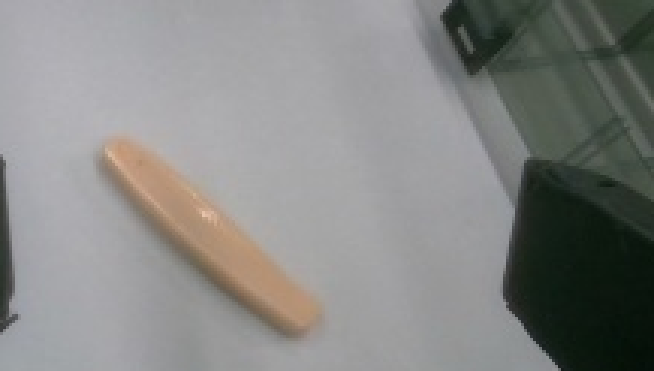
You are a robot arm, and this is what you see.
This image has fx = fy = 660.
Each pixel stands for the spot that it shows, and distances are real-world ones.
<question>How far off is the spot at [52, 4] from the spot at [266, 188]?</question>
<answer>About 101 mm</answer>
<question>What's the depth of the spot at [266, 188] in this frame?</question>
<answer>About 211 mm</answer>
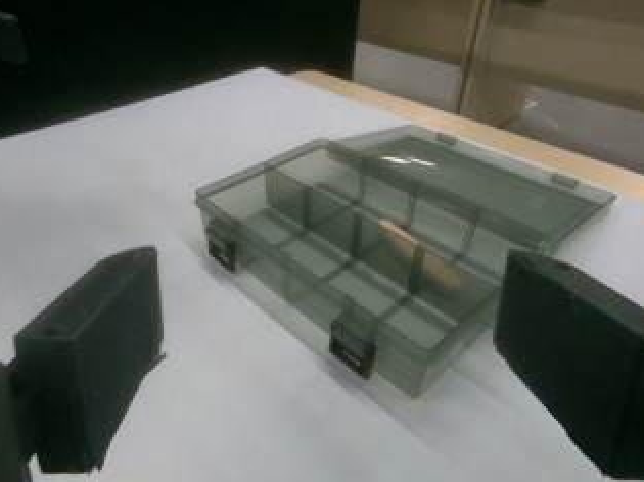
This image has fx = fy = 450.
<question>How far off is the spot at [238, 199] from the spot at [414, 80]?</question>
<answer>About 2142 mm</answer>
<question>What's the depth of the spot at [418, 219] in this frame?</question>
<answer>About 342 mm</answer>
